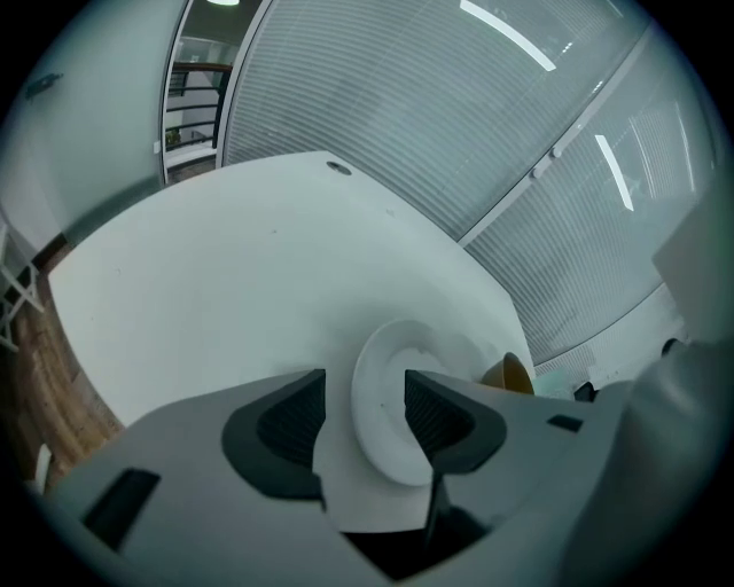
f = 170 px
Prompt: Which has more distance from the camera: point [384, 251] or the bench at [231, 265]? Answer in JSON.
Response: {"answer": "point [384, 251]"}

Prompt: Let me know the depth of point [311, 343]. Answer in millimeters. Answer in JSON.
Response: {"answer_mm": 130}

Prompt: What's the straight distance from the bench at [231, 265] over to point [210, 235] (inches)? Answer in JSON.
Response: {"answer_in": 1.8}

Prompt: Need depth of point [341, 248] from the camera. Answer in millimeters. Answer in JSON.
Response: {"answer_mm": 210}

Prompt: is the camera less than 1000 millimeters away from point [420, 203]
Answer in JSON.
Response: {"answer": true}

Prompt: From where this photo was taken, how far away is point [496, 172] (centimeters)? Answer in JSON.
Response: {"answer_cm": 39.8}

